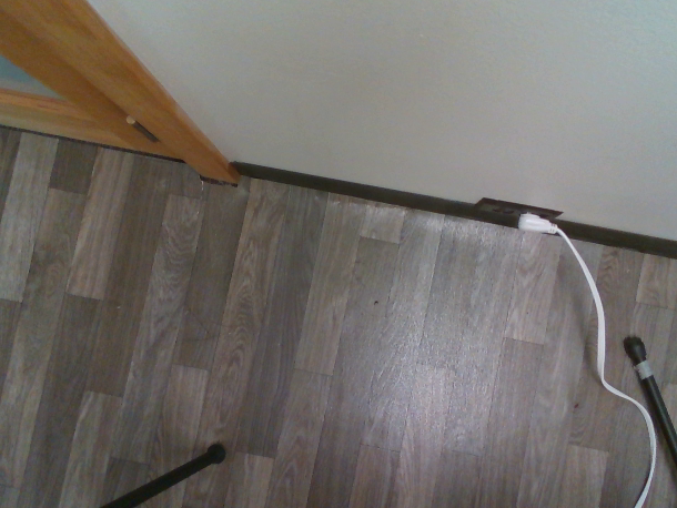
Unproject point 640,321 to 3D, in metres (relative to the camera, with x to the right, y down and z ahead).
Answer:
(0.432, 0.096, 0.967)

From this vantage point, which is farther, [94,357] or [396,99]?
[94,357]

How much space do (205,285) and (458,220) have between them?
1.235ft

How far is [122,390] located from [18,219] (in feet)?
0.948

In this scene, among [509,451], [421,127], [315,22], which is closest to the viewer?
[315,22]

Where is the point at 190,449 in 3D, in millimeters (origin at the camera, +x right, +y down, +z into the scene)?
(-209, 277, 959)

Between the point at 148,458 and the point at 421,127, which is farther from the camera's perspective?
the point at 148,458

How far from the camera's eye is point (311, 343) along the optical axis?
3.160 ft

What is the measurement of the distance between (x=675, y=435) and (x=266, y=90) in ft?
2.427

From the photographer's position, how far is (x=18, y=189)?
38.53 inches

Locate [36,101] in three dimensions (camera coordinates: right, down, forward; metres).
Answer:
(-0.371, -0.188, 0.836)

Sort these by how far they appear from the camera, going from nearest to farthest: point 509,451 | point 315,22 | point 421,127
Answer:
1. point 315,22
2. point 421,127
3. point 509,451

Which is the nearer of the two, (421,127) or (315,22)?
(315,22)

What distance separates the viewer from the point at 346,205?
973 millimetres

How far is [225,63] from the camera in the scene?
554 mm

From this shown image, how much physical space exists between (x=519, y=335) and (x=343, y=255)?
27.6 centimetres

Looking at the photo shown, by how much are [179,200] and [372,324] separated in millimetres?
331

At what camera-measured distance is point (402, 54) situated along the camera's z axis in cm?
47.6

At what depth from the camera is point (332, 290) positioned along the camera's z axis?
96.7cm

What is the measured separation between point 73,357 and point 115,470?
17.0 cm

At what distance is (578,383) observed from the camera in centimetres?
95.7

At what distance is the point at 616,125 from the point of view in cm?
54.2

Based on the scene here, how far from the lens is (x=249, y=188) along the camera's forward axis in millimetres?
976
